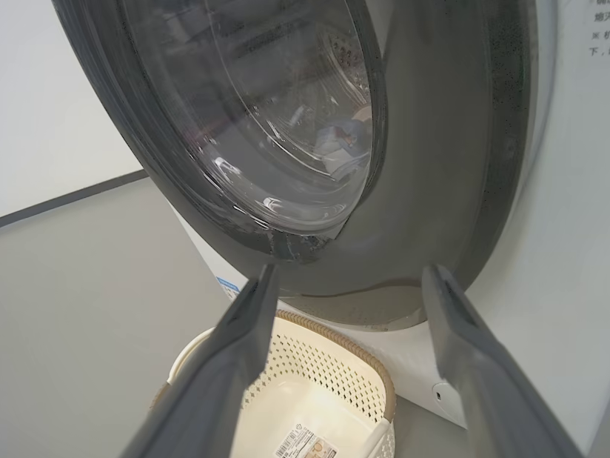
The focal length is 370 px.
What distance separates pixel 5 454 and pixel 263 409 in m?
0.468

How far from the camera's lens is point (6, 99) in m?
1.191

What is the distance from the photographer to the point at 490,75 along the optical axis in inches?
4.83

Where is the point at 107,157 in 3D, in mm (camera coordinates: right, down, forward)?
(-714, -260, 1366)

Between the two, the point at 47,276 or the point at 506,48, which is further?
the point at 47,276

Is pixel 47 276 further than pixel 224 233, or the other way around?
pixel 47 276

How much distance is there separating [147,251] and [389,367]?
815 millimetres

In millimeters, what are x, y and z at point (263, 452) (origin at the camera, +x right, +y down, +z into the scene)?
(-57, 308, 515)

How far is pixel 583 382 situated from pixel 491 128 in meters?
0.217

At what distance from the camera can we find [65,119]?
1267mm

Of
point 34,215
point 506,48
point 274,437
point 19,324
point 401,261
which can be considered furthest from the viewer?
point 34,215

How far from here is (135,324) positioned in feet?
2.678

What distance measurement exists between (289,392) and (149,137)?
0.414m

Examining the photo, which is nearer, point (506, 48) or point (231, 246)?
point (506, 48)

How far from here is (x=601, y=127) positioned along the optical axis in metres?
0.145

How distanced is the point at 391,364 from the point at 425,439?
13.7 cm

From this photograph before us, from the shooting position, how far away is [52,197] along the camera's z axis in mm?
1378

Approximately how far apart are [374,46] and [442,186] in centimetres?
7.0

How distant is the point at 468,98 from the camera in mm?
132

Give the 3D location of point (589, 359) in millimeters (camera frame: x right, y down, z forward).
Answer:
(186, 86, 222)

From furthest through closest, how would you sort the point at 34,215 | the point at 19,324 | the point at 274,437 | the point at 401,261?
the point at 34,215 > the point at 19,324 > the point at 274,437 > the point at 401,261

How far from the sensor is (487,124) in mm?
134

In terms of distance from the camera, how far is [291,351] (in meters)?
0.525
